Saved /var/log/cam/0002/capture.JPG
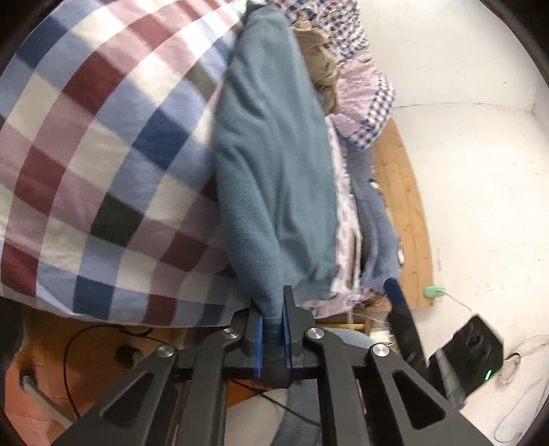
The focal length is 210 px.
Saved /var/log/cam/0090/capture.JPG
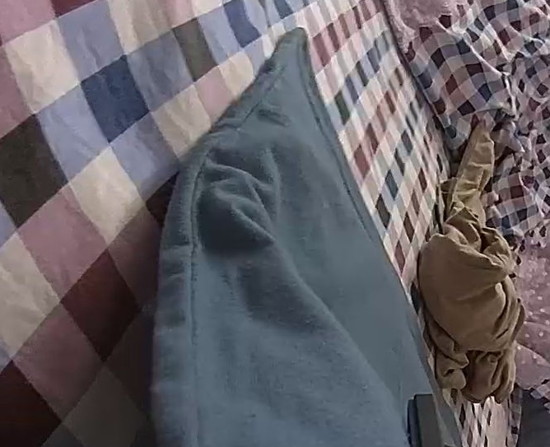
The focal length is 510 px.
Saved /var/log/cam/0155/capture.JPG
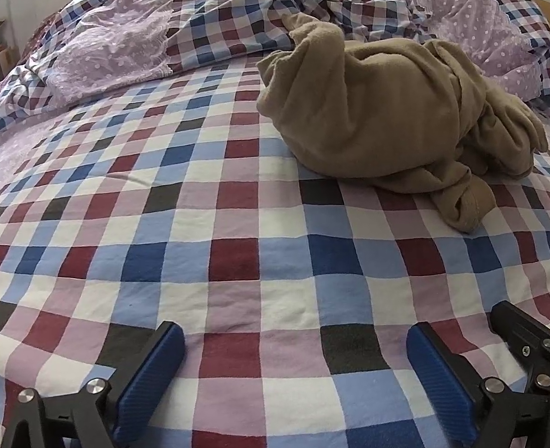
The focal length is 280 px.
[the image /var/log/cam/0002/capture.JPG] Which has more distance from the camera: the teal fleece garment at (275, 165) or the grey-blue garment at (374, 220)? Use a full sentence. Looking at the grey-blue garment at (374, 220) and the teal fleece garment at (275, 165), the one further back is the grey-blue garment.
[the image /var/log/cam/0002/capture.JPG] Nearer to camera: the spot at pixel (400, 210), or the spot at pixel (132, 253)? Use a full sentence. Of the spot at pixel (400, 210) and the spot at pixel (132, 253), nearest the camera position is the spot at pixel (132, 253).
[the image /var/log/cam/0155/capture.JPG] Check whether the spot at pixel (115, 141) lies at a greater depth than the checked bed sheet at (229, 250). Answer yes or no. Yes
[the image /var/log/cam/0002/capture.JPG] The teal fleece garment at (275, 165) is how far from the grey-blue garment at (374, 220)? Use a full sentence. The distance from the grey-blue garment at (374, 220) to the teal fleece garment at (275, 165) is 770 millimetres.
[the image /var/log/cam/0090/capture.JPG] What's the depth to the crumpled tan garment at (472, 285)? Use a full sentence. Relative to the camera, the crumpled tan garment at (472, 285) sits at a depth of 446 millimetres.
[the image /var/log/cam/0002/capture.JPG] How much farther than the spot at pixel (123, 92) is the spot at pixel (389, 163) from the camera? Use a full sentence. The depth gap between the spot at pixel (123, 92) and the farther spot at pixel (389, 163) is 1079 millimetres.
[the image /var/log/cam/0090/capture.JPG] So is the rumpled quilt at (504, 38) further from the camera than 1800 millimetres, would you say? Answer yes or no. No
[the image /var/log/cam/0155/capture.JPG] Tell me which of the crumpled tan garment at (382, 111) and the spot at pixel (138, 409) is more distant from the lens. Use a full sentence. Ranking the crumpled tan garment at (382, 111) and the spot at pixel (138, 409) by depth, the farther comes out as the crumpled tan garment at (382, 111).
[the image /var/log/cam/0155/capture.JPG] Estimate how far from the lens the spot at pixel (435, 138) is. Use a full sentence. The picture puts the spot at pixel (435, 138) at a depth of 142 millimetres.
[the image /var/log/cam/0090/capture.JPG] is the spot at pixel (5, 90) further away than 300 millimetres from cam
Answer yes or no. No
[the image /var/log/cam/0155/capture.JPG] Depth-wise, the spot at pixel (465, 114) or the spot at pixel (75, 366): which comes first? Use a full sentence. In the comparison between the spot at pixel (465, 114) and the spot at pixel (75, 366), the closer to the camera is the spot at pixel (75, 366).
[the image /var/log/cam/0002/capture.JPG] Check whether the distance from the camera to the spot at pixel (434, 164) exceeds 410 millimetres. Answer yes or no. Yes
